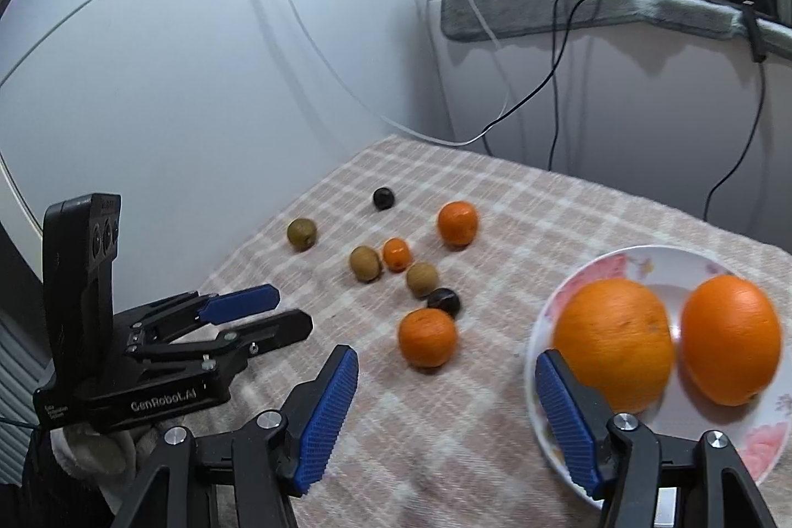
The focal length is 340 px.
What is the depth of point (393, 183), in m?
0.393
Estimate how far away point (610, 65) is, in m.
0.341
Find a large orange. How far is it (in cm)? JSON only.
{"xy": [611, 332], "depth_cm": 13.4}
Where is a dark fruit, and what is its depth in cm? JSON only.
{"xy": [445, 300], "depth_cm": 23.5}
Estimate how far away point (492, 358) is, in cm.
21.5
